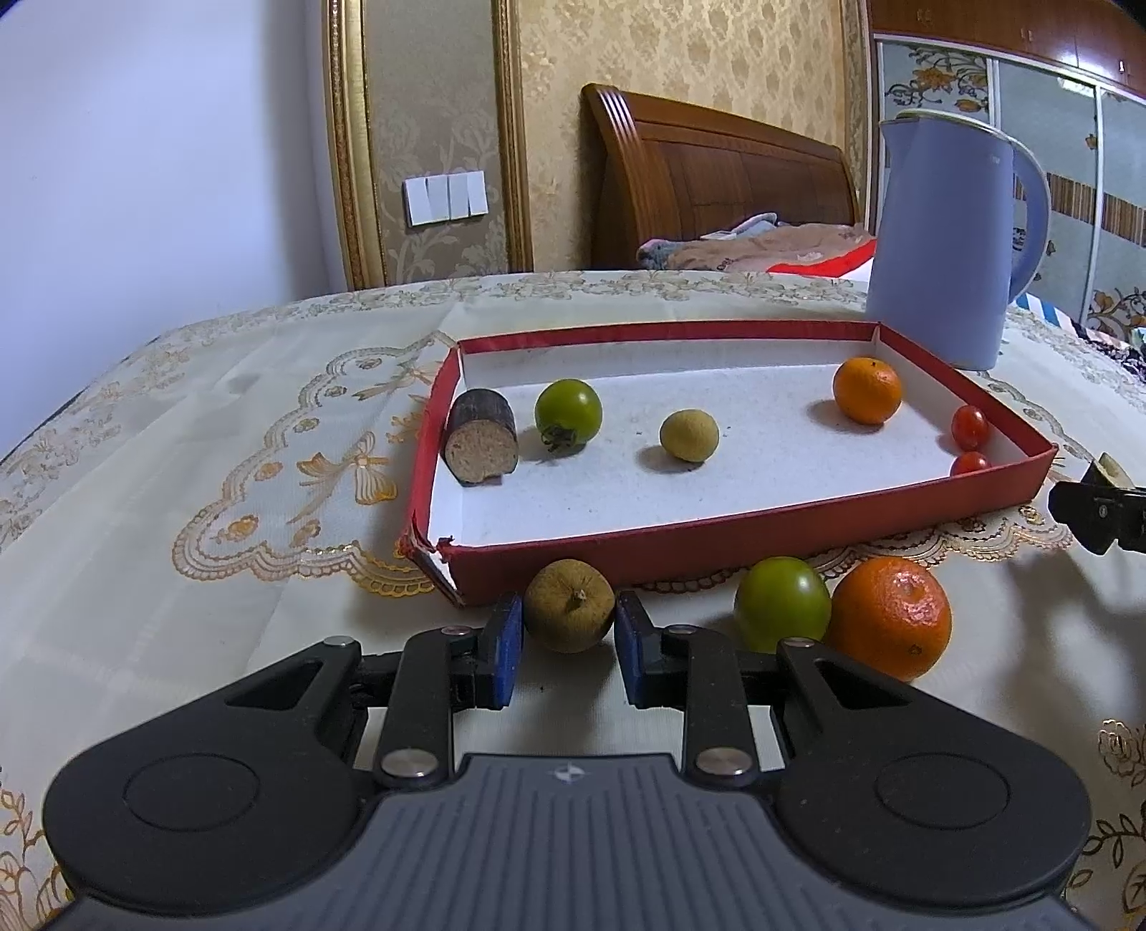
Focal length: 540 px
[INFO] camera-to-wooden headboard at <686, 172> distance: 49.0 inches
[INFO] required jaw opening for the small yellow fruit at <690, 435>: 1.1 inches
